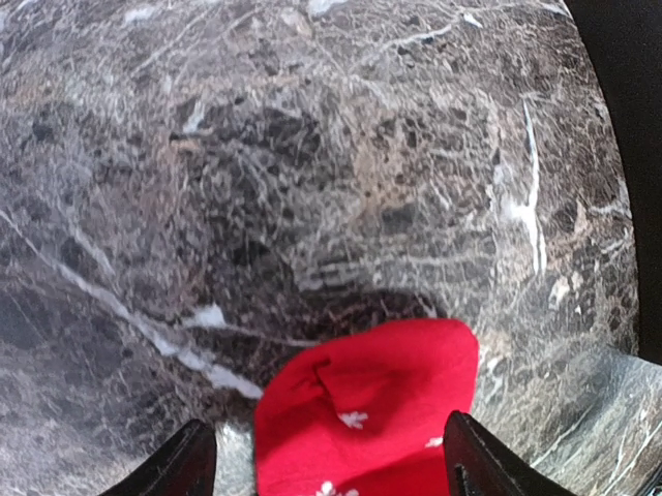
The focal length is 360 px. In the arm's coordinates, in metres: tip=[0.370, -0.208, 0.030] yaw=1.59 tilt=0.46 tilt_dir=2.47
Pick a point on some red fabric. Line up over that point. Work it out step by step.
Red fabric: pixel (370, 413)
Spot straight below the gripper: (319, 417)
Offset right in the image ≈ 0.016 m
Offset up in the image ≈ -0.001 m
Image right, in the arm's axes = (cos(yaw), sin(yaw)) = (cos(1.59), sin(1.59)) = (-0.019, 1.000)
Image up, in the arm's axes = (-sin(yaw), cos(yaw)) = (-1.000, -0.019)
Move = offset right · image right + offset up · image up = 0.016 · (-0.019, 1.000) + (-0.001) · (-1.000, -0.019) = (0.001, 0.016) m
Target = tip + move = (0.370, -0.208) + (0.001, 0.016) = (0.371, -0.192) m
Length of the move = √(0.001² + 0.016²) = 0.016 m
Lined up to begin with (within 0.02 m)? 0.016 < 0.02, so yes
